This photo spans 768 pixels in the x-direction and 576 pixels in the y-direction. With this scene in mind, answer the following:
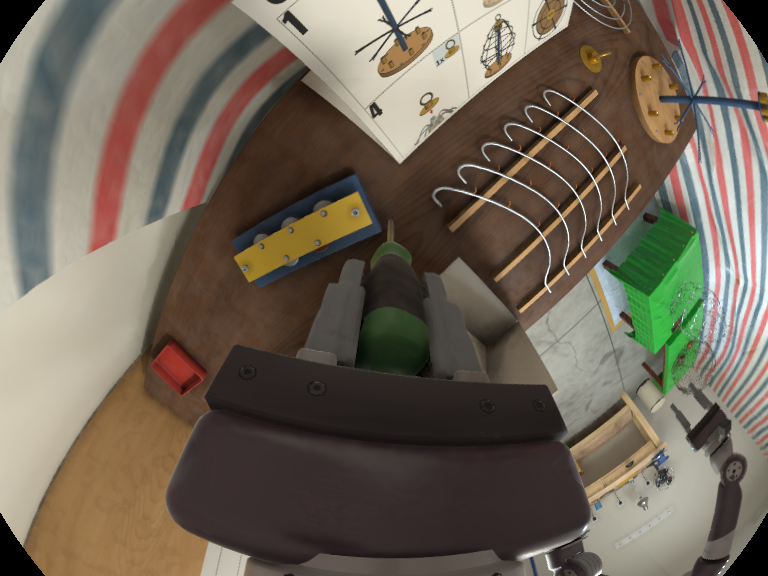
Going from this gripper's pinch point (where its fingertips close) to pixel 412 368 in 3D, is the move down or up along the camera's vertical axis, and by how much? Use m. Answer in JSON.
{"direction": "down", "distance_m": 0.031}

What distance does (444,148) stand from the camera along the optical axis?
34.1 centimetres

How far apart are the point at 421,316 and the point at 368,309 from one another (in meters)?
0.022

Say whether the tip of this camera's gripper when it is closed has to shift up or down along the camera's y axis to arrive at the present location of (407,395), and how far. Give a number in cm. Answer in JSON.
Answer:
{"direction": "down", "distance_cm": 2.6}

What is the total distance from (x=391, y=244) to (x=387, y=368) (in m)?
0.093

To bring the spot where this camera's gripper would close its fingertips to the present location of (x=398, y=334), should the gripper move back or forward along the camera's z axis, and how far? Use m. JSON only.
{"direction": "back", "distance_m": 0.059}

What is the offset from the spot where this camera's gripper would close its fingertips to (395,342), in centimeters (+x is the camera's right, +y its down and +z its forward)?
(0.1, 2.0, -6.0)

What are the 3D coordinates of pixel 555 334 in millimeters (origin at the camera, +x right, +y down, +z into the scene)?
(1144, 310, 1519)

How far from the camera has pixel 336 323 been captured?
0.094m

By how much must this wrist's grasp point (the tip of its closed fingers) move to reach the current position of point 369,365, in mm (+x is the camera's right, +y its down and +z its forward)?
(-9, 29, -56)

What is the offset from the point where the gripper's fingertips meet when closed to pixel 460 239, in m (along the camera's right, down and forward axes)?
(0.116, -0.076, 0.249)

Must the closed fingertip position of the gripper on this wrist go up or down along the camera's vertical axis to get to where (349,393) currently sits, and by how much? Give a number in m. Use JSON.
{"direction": "down", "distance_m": 0.025}

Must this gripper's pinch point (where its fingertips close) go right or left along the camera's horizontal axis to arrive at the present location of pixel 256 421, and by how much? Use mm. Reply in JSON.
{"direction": "left", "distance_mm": 31}

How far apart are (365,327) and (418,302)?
0.029m

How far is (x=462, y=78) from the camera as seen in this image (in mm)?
248

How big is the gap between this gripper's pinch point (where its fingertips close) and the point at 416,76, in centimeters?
22.0

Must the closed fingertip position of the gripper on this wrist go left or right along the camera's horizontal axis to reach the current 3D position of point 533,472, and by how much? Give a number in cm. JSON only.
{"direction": "right", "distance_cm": 3.0}

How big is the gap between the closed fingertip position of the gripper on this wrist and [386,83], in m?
0.193

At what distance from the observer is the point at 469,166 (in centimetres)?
33.8

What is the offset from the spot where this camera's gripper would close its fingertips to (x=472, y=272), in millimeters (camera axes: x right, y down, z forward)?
(142, -25, 272)
